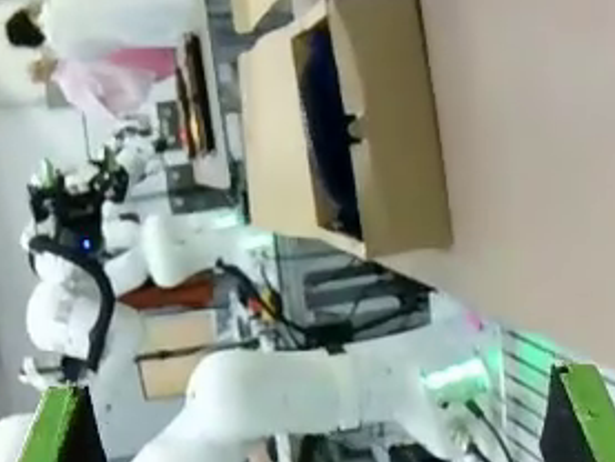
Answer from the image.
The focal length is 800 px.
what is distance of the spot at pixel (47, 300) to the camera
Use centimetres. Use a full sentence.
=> Measured from the camera, the spot at pixel (47, 300) is 117.9 cm away.
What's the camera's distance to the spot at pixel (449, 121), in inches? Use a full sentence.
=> In this image, the depth of the spot at pixel (449, 121) is roughly 27.5 in.
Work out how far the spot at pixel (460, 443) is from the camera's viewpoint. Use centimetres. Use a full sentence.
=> The camera sees the spot at pixel (460, 443) at a depth of 101.6 cm.
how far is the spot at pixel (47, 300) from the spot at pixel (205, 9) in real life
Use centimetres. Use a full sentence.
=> The distance separating the spot at pixel (205, 9) and the spot at pixel (47, 300) is roughly 149.4 cm.
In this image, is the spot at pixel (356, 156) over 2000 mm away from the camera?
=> No.
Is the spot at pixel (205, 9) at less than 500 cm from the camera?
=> Yes.
